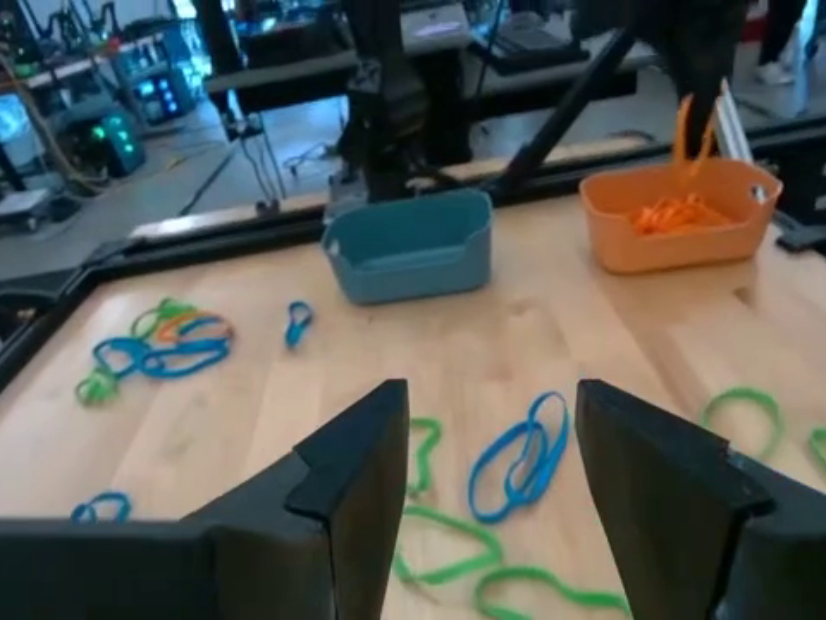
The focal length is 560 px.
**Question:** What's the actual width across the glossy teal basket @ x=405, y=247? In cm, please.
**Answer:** Just about 14.0 centimeters.

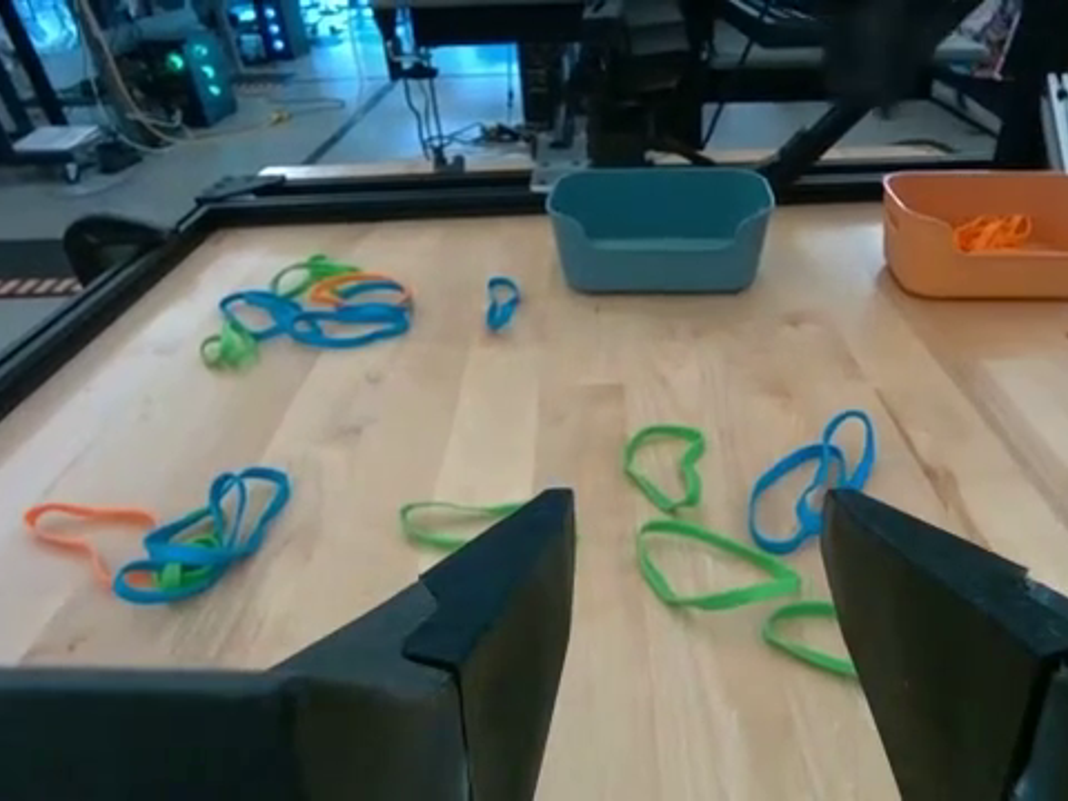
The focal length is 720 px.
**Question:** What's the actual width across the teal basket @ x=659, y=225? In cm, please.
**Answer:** Just about 13.9 centimeters.

